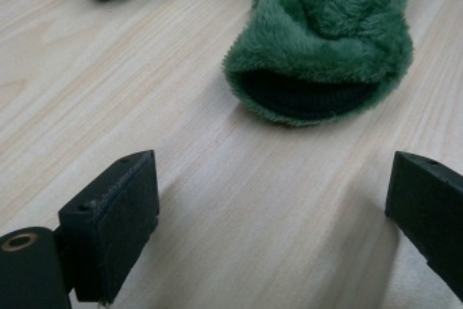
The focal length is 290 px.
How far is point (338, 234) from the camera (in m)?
0.100
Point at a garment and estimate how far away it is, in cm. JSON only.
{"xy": [325, 41], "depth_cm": 10.2}
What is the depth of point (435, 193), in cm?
7.0
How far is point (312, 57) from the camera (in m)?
0.099
